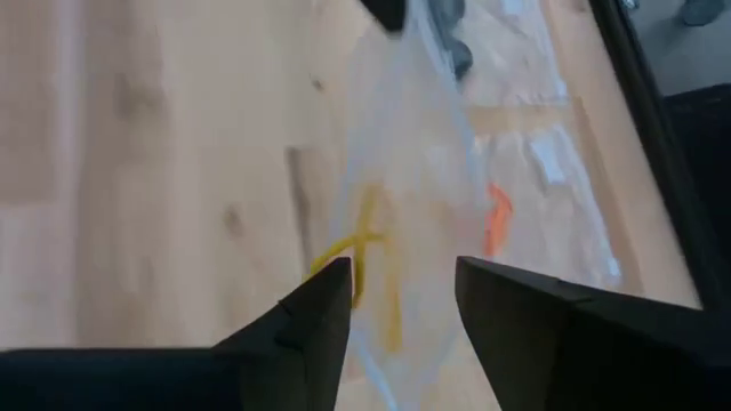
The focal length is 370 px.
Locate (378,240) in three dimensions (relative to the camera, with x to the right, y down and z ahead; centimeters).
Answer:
(0.9, 2.7, 31.3)

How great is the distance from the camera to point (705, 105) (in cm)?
60.1

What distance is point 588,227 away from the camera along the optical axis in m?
0.347

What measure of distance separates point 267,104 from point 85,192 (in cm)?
16.0

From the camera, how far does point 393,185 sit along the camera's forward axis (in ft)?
1.071

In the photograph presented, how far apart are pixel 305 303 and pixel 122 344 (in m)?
0.265

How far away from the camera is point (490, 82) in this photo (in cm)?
36.5

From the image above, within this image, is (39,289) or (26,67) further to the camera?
(26,67)

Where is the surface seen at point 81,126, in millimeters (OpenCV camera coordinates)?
(-234, -67, 298)

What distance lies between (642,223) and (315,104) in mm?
335

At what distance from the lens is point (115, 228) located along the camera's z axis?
0.284 meters

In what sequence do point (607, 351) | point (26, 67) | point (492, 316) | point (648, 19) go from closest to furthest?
1. point (607, 351)
2. point (492, 316)
3. point (26, 67)
4. point (648, 19)

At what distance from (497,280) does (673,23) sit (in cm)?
188.5

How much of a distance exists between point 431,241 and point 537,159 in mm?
137

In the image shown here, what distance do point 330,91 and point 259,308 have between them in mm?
198

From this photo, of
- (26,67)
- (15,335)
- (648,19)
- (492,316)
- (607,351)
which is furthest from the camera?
(648,19)

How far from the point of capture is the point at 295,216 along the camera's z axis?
0.307m

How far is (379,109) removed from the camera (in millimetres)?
341

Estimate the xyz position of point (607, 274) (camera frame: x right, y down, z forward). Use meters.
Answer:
(0.221, 0.061, 0.339)

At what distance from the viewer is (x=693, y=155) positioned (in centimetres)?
57.3

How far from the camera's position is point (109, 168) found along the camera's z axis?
0.962 ft

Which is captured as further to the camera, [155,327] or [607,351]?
[155,327]

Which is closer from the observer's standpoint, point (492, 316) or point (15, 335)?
point (492, 316)
